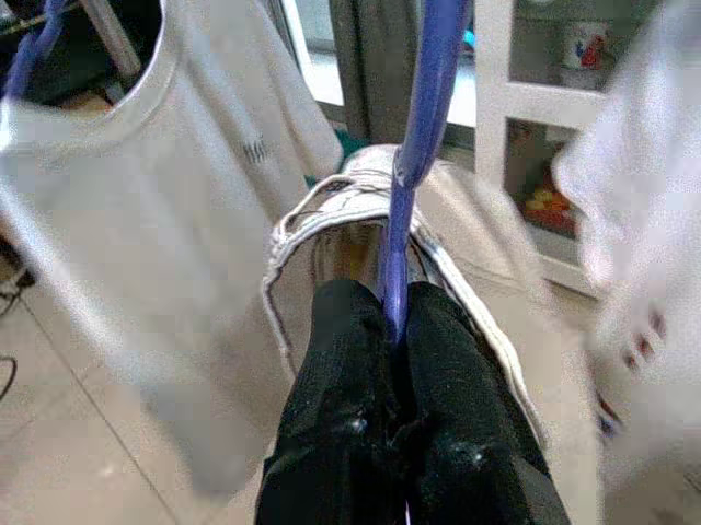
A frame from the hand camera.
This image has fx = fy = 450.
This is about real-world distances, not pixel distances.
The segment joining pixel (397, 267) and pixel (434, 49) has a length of 1.6 inches.
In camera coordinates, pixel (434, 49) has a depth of 2.4 inches.
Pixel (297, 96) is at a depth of 18.6 inches.
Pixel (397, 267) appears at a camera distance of 3.4 inches.
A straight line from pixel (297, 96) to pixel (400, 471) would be 18.4 inches long.
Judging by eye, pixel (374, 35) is 42.4 inches from the camera.
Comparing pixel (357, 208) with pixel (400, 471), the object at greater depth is pixel (357, 208).
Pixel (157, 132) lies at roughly 13.0 inches from the camera.
